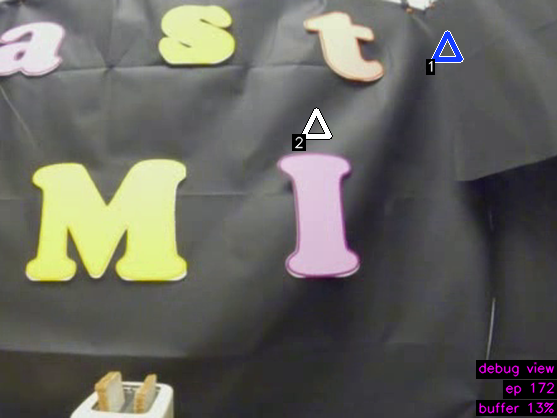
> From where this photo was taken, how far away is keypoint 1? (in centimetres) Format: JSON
{"value_cm": 100.0}
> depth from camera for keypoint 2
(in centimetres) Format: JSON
{"value_cm": 94.0}
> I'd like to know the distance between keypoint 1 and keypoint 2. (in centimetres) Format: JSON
{"value_cm": 52.8}
